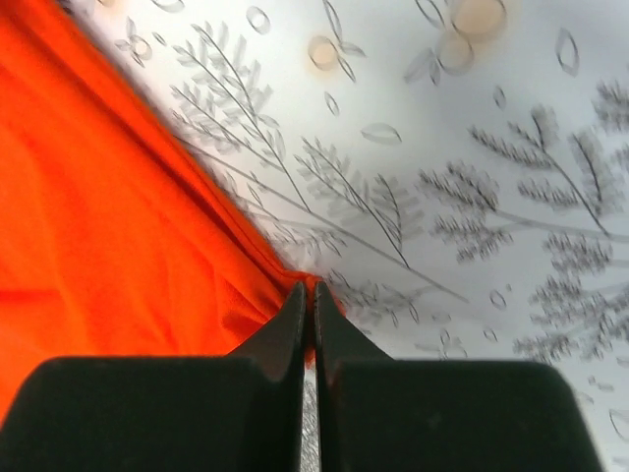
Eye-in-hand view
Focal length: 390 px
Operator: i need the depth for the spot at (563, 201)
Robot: Approximately 112 mm
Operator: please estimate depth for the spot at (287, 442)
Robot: Approximately 62 mm
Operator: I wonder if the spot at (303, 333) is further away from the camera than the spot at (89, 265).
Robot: Nope
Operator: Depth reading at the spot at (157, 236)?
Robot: Approximately 163 mm
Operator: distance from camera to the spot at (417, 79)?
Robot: Approximately 109 mm
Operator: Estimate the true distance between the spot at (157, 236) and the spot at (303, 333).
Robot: Approximately 98 mm
